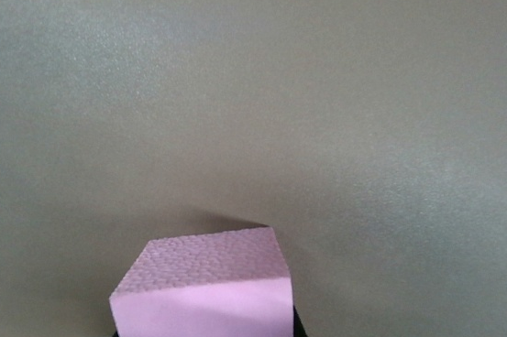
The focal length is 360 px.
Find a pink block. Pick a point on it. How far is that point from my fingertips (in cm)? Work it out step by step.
Where the fingertips would meet: at (216, 331), depth ≈ 16.4 cm
Pink block: at (202, 305), depth ≈ 11.3 cm
Forward = object depth - fingertip depth = 11.3 - 16.4 = -5.1 cm
Right of the fingertips ≈ -0.1 cm
Down from the fingertips ≈ -2.8 cm
Total distance = √(forward² + right² + down²) = √((-5.1)² + (-0.1)² + (-2.8)²) = 5.8 cm
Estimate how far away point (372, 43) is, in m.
0.16
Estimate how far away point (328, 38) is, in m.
0.16
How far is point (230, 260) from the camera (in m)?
0.13
